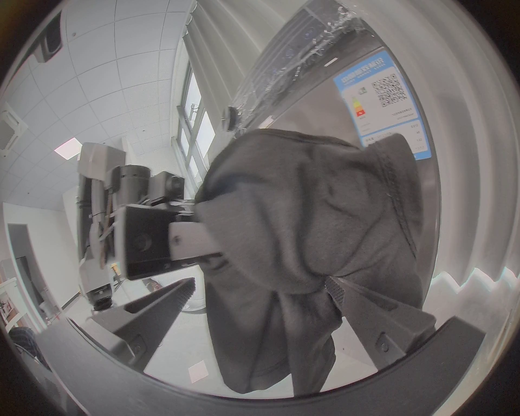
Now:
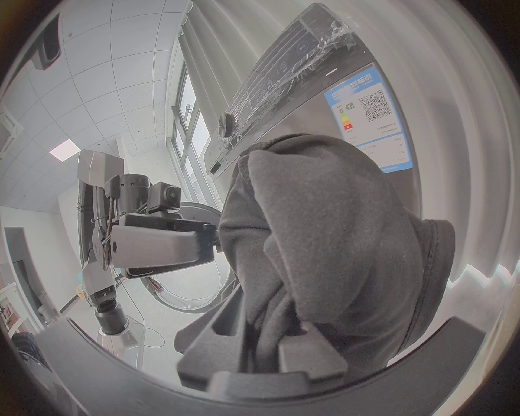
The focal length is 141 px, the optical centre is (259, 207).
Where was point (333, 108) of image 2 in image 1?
[343, 94]
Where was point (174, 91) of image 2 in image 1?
[179, 90]
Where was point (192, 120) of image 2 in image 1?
[197, 119]
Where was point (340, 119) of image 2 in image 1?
[351, 105]
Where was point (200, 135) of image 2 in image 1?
[205, 134]
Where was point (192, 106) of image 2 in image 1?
[197, 105]
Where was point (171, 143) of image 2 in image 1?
[176, 142]
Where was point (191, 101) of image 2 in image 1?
[196, 100]
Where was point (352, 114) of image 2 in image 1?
[364, 99]
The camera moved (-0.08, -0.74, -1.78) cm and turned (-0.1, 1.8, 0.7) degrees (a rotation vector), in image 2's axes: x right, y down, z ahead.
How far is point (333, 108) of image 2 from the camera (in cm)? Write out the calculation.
In image 1: (343, 94)
Lens distortion: too large to triangulate
Depth by eye ≈ 13.0 cm
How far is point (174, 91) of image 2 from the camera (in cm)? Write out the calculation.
In image 1: (179, 90)
Lens distortion: too large to triangulate
Depth by eye ≈ 189.1 cm
